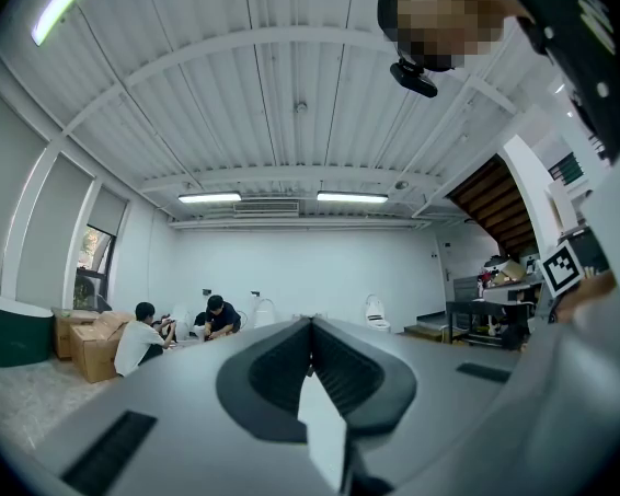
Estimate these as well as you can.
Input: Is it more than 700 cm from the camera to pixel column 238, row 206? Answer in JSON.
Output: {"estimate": false}
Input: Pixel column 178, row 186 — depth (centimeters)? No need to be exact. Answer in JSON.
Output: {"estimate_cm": 230}
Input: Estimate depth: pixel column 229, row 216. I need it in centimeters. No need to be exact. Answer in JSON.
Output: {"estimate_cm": 330}
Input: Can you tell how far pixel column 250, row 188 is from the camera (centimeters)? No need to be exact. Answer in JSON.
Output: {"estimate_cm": 273}
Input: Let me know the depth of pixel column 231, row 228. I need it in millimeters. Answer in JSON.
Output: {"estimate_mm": 3623}
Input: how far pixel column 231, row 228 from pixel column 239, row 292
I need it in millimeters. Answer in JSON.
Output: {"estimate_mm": 1485}
